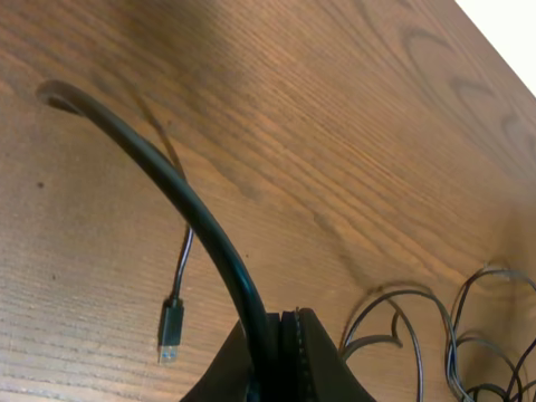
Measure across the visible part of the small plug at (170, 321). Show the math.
Actual size ≈ 4.7 cm
Edges: (166, 363), (173, 298)
Apparent size = √((173 - 166)² + (363 - 298)²) = 65 px
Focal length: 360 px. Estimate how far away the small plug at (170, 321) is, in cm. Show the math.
Distance = focal length × actual size / apparent size = 360 × 4.7 / 65 = 26.0 cm
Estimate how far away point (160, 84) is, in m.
0.264
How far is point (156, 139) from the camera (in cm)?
26.3
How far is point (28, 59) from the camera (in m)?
0.220
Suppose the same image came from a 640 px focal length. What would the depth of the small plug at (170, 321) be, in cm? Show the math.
Distance = focal length × actual size / apparent size = 640 × 4.7 / 65 = 46.3 cm
